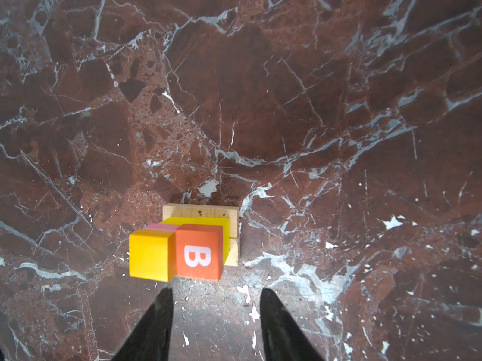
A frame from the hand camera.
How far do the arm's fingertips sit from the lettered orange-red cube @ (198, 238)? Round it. roughly 4 centimeters
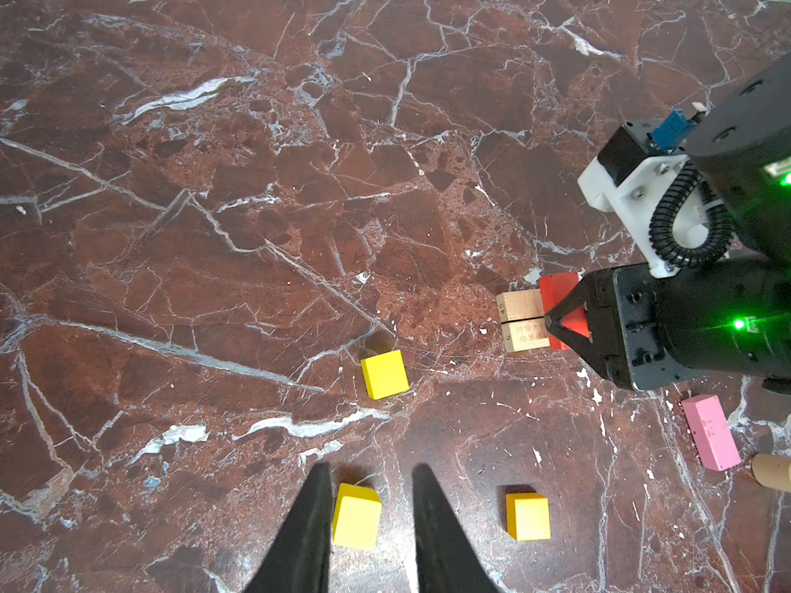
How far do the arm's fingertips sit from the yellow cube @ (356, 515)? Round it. roughly 18 centimeters
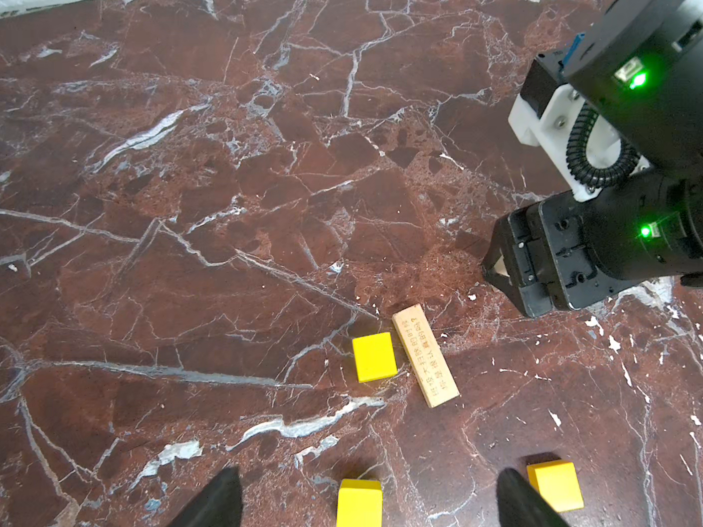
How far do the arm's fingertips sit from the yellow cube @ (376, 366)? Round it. roughly 16 centimeters
